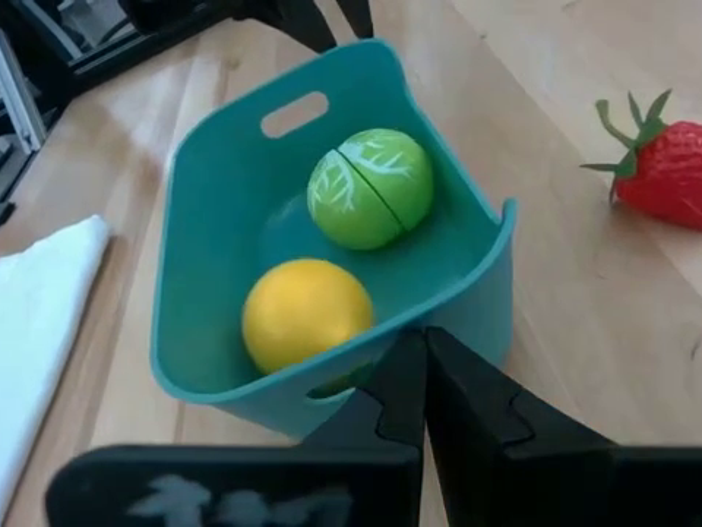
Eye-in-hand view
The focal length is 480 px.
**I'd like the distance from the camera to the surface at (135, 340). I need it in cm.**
About 23.5 centimetres.

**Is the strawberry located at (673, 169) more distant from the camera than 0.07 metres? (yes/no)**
Yes

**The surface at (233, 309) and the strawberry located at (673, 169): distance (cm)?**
I get 15.9 centimetres.

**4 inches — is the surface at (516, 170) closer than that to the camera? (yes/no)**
No

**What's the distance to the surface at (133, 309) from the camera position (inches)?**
It's roughly 9.9 inches from the lens.

